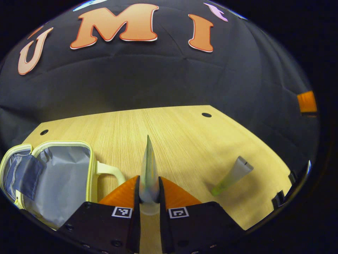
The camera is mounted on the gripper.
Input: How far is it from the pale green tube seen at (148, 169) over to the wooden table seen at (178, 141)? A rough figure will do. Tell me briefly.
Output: Somewhere around 262 millimetres.
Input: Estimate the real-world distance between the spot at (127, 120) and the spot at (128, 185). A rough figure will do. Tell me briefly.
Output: About 406 millimetres apart.
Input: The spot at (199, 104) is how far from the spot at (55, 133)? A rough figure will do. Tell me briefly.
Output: My estimate is 812 millimetres.
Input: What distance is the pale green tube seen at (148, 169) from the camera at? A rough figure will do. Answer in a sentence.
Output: The pale green tube seen at (148, 169) sits about 117 millimetres away.
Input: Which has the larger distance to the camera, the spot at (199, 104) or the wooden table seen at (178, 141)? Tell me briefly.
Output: the spot at (199, 104)
